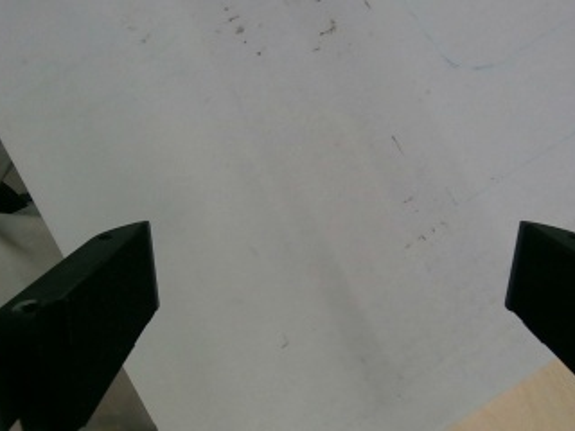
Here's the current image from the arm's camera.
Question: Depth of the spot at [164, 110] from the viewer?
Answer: Roughly 27.7 cm.

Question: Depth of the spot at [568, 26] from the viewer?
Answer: Roughly 28.2 cm.

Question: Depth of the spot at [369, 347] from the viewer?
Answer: Roughly 26.1 cm.

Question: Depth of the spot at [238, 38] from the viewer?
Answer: Roughly 28.1 cm.

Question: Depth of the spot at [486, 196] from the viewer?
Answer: Roughly 27.0 cm.

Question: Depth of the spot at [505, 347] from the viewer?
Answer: Roughly 26.0 cm.

